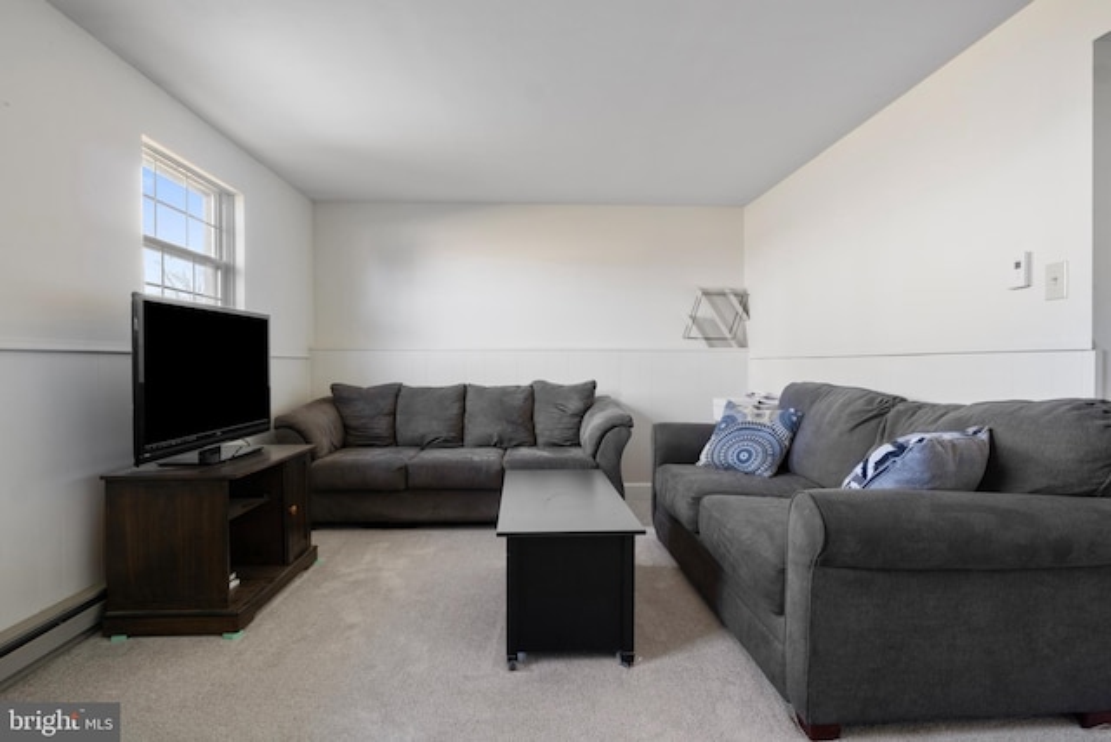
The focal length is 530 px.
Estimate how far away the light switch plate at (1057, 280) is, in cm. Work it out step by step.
Edges: (1056, 261), (1055, 300)
Physical size ≈ 13.7 cm
Size in pixels = √((1056 - 1055)² + (300 - 261)²) = 39 px
Depth = focal length · physical size / size in pixels = 530 · 13.7 / 39 = 186.2 cm
